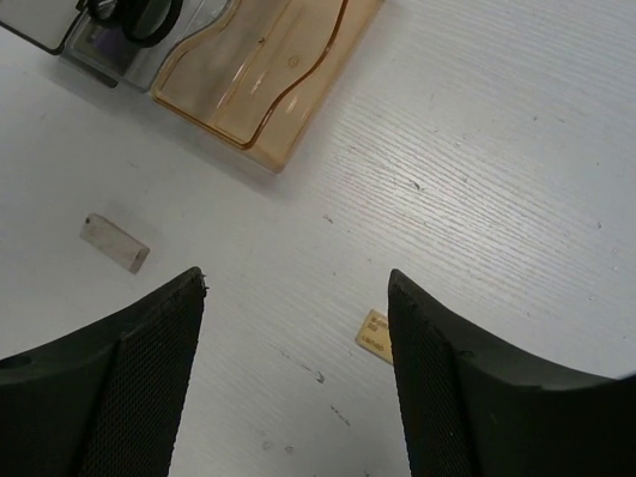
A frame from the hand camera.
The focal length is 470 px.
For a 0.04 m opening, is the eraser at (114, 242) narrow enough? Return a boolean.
True
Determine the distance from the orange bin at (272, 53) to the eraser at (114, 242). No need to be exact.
It comes to 18 cm.
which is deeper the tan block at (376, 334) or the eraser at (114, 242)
The more distant is the eraser.
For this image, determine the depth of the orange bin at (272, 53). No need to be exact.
Maybe 35 cm.
